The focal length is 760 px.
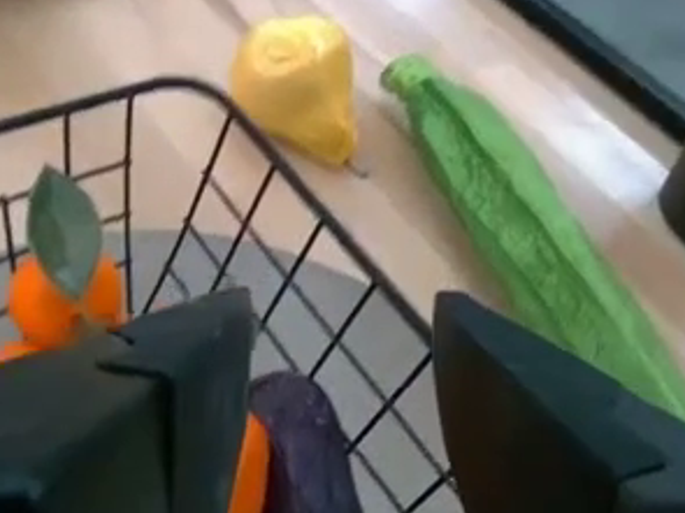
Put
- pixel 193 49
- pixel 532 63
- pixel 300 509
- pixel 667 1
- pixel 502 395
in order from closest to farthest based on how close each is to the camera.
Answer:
pixel 502 395, pixel 300 509, pixel 193 49, pixel 532 63, pixel 667 1

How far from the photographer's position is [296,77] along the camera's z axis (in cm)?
40.3

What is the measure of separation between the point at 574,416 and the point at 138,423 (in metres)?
0.040

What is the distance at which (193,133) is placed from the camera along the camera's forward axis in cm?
44.6

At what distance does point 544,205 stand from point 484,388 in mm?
331

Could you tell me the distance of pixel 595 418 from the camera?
0.072 metres

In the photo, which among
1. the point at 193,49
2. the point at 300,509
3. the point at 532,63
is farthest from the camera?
the point at 532,63

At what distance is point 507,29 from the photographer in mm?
617

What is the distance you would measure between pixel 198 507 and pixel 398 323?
0.324m

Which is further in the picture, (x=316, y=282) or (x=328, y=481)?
(x=316, y=282)

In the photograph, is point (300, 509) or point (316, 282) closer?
point (300, 509)

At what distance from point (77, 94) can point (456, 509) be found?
0.313 meters

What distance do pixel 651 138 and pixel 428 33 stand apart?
182mm

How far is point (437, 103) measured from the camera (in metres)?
0.458

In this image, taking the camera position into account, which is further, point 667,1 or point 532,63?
point 667,1

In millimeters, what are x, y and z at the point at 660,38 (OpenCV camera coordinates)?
(1126, -783, 2753)

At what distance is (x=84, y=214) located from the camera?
10.39 inches

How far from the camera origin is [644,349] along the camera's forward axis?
357mm

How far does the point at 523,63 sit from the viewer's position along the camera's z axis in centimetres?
59.1

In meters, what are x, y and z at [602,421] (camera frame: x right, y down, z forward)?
(0.023, 0.015, 0.072)

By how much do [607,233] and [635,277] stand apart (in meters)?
0.034

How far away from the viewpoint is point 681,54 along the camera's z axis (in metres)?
2.717

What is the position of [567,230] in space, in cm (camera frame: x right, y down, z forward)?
(11.3, -1.4, 39.6)
